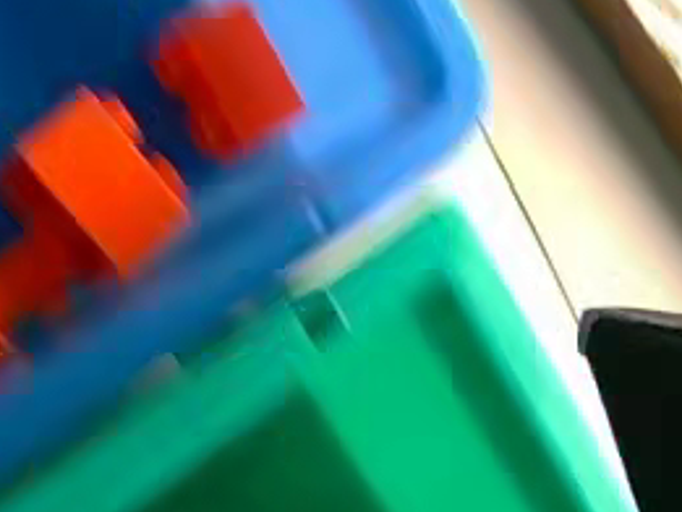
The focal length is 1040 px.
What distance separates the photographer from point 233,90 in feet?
0.703

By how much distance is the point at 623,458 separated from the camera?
0.335 feet

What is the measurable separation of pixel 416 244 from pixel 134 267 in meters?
0.051

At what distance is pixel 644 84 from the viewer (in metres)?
0.284

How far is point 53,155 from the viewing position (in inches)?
7.15

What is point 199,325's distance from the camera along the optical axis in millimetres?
176

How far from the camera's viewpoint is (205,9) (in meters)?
0.219

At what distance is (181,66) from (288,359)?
75 millimetres

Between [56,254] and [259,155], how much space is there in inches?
2.00

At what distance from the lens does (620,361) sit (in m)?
0.102

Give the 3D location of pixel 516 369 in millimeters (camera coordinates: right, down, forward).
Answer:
(30, 20, 186)

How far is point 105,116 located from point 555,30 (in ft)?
0.468

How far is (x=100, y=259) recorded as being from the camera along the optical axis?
185mm

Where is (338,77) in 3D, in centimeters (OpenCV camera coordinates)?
(-0.1, -3.5, 20.9)

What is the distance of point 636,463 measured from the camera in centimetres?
10.0

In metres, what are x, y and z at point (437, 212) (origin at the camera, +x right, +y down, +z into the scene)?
(0.017, -0.008, 0.191)

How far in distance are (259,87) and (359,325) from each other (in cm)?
6.2
